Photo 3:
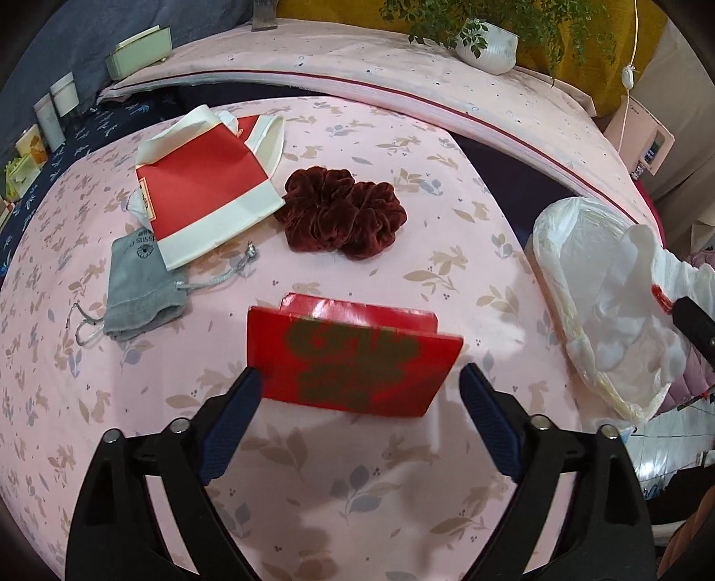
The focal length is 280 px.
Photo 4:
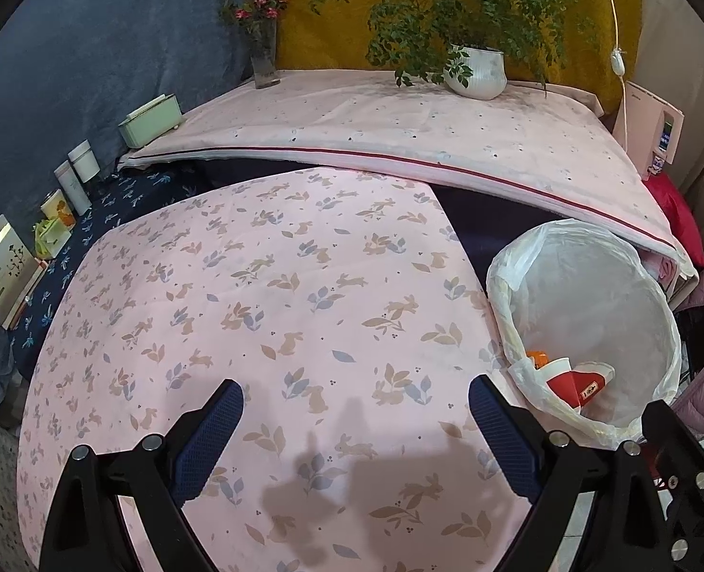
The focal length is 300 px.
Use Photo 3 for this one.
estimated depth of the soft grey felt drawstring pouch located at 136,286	5.6 in
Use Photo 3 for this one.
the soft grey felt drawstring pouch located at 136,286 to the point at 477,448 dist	9.3 in
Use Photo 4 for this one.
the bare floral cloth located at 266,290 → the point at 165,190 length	22.7 in
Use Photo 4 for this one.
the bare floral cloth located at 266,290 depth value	11.4 in
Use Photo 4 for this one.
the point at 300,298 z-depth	11.0 in
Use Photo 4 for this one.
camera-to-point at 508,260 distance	10.1 in
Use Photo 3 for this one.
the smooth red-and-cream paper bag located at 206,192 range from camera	5.4 in
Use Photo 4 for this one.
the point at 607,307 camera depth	11.4 in
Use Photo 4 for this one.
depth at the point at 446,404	7.8 in
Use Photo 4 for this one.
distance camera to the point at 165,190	24.7 in
